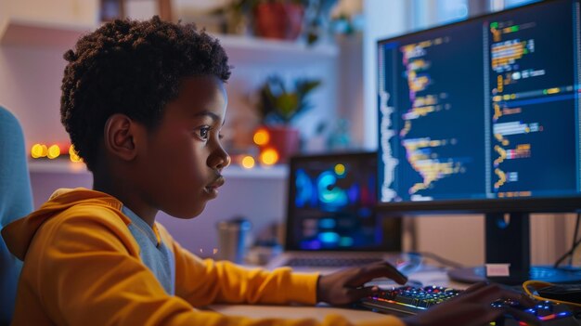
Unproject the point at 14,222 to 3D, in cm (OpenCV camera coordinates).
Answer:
(-37, 8, 81)

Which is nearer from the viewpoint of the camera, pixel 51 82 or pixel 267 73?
pixel 51 82

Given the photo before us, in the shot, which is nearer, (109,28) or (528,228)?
(109,28)

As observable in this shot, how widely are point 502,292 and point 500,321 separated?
0.13 ft

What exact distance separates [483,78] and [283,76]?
1110 millimetres

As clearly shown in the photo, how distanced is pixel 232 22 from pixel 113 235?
1427 mm

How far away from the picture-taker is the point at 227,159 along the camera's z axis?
882 millimetres

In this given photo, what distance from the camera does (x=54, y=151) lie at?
1608 mm

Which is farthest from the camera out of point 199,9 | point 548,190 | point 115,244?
point 199,9

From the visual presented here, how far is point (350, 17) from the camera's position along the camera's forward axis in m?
2.17

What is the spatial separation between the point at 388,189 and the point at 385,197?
0.06 feet

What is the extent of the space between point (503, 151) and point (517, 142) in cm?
3

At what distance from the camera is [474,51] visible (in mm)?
1180

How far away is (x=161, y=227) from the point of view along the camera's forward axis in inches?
41.3

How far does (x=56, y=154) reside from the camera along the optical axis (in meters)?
1.61

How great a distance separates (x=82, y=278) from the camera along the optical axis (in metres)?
0.63

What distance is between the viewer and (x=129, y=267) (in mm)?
644

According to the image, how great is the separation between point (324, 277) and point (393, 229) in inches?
24.1

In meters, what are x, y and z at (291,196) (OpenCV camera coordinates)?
(0.00, 0.10, 1.74)

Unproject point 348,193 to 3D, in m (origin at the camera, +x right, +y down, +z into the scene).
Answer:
(0.16, 0.08, 1.68)

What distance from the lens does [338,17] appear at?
214 centimetres

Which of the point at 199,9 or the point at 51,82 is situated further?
the point at 199,9

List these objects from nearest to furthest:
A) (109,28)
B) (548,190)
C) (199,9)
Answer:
(109,28) < (548,190) < (199,9)
